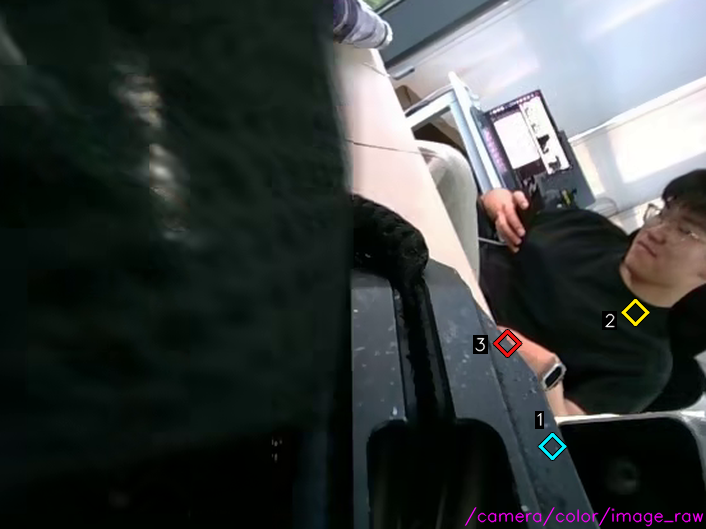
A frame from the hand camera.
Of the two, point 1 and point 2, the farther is point 2.
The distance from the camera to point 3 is 7 cm.
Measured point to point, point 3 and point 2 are 104 cm apart.
